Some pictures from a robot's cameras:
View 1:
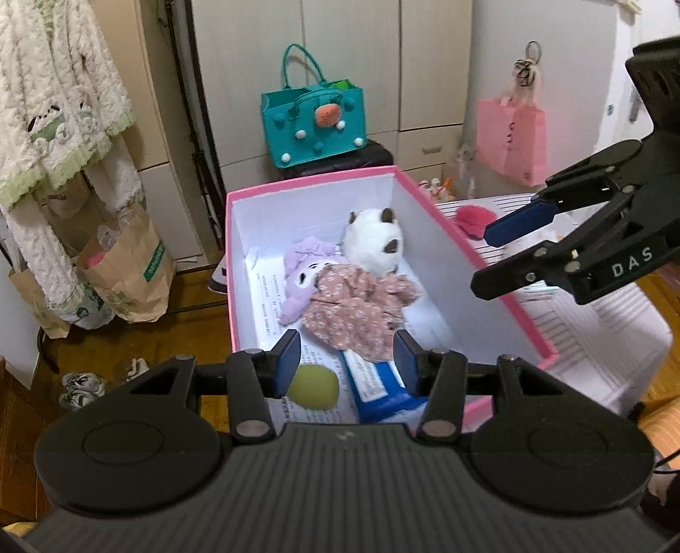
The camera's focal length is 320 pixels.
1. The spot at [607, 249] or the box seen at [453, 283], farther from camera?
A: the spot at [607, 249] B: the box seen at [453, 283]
B: the box seen at [453, 283]
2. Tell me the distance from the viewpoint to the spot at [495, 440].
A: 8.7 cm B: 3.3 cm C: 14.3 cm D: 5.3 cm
D: 5.3 cm
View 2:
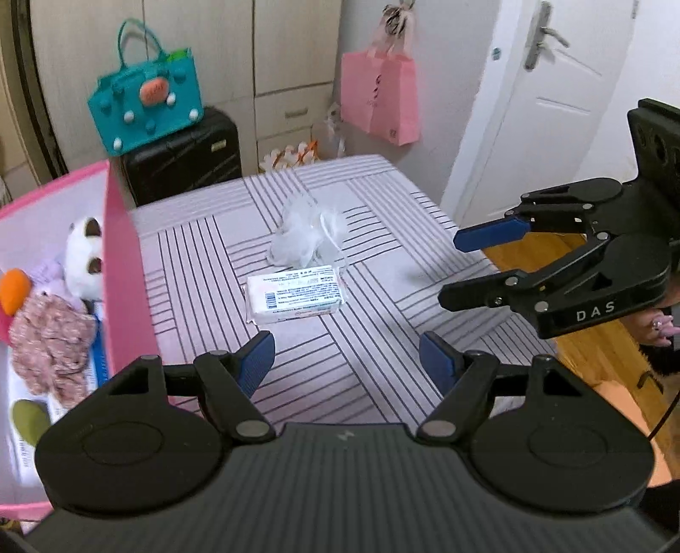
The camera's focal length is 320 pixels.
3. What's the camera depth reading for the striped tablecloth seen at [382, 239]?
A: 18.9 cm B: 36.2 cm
B: 36.2 cm
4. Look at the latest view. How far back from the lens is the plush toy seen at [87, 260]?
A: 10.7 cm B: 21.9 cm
B: 21.9 cm
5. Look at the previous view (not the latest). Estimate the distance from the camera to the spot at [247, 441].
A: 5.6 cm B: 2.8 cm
A: 5.6 cm
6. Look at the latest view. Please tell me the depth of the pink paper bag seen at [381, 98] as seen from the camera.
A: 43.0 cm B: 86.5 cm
B: 86.5 cm
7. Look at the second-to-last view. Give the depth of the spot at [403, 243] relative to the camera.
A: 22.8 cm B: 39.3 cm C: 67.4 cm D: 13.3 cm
B: 39.3 cm
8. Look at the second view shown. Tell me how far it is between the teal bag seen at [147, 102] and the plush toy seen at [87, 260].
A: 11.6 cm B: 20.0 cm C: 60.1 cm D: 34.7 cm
C: 60.1 cm
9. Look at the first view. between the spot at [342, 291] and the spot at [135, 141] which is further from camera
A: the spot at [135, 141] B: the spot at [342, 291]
A: the spot at [135, 141]
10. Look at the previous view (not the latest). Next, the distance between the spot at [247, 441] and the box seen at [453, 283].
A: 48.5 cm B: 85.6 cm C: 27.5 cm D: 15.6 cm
C: 27.5 cm
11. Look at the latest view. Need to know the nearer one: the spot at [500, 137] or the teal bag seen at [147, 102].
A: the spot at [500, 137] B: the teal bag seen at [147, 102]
B: the teal bag seen at [147, 102]
